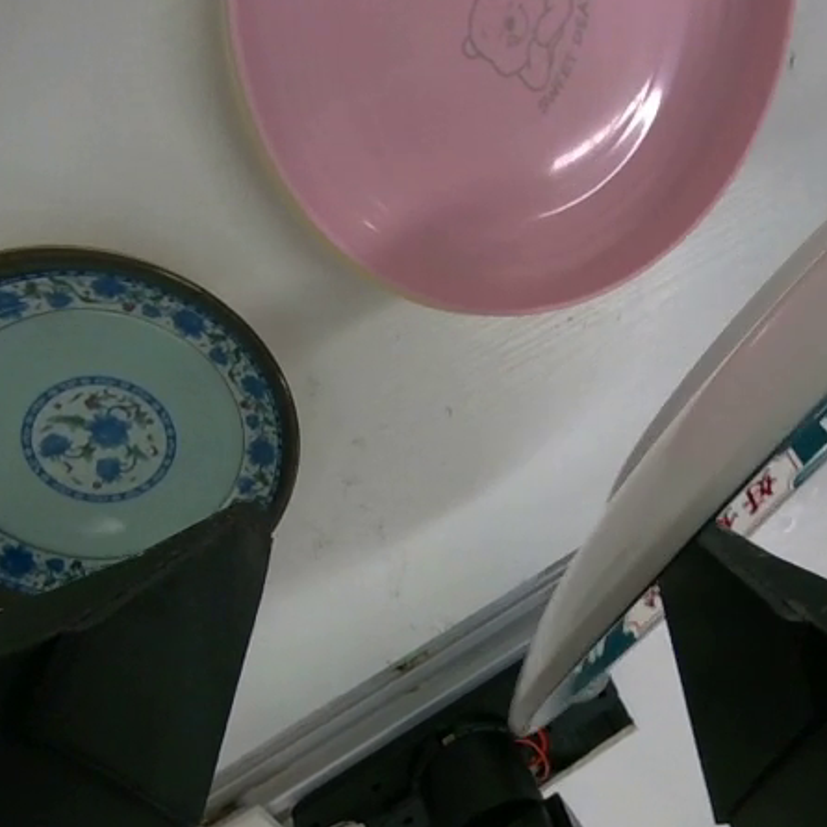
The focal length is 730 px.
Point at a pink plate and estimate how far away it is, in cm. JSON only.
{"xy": [612, 132], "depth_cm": 29.5}
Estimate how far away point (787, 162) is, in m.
0.34
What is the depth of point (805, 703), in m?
0.08
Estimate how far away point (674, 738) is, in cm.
50.1
